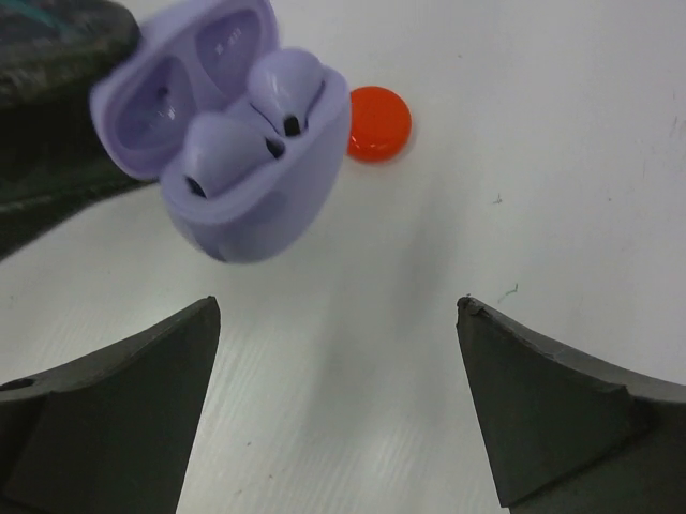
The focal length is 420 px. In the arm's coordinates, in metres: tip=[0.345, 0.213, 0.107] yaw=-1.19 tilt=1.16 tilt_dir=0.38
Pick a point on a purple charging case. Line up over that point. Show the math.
Purple charging case: pixel (187, 70)
Where the gripper would land: (338, 331)
Offset right in the picture: about -0.027 m
Offset up in the picture: about 0.029 m
Picture right, in the arm's axes = (cos(yaw), sin(yaw)) = (cos(-1.19), sin(-1.19)) = (0.372, -0.928)
Picture up, in the arm's axes = (-sin(yaw), cos(yaw)) = (0.928, 0.372)
Move = offset right * picture right + offset up * picture up = -0.027 * (0.372, -0.928) + 0.029 * (0.928, 0.372) = (0.017, 0.036) m
Target = tip + move = (0.345, 0.213) + (0.017, 0.036) = (0.362, 0.249) m
Length of the move = sqrt(0.017^2 + 0.036^2) = 0.040 m
Lined up before the move (within 0.02 m)? 0.040 >= 0.02, so no
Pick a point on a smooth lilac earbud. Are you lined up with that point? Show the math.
Smooth lilac earbud: pixel (286, 79)
Where the gripper would land: (338, 331)
Offset right in the picture: about -0.010 m
Offset up in the picture: about 0.030 m
Picture right, in the arm's axes = (cos(yaw), sin(yaw)) = (cos(-1.19), sin(-1.19)) = (0.372, -0.928)
Picture up, in the arm's axes = (-sin(yaw), cos(yaw)) = (0.928, 0.372)
Move = offset right * picture right + offset up * picture up = -0.010 * (0.372, -0.928) + 0.030 * (0.928, 0.372) = (0.024, 0.020) m
Target = tip + move = (0.345, 0.213) + (0.024, 0.020) = (0.369, 0.233) m
Length of the move = sqrt(0.024^2 + 0.020^2) = 0.031 m
Lined up (within 0.02 m)? 0.031 >= 0.02, so no
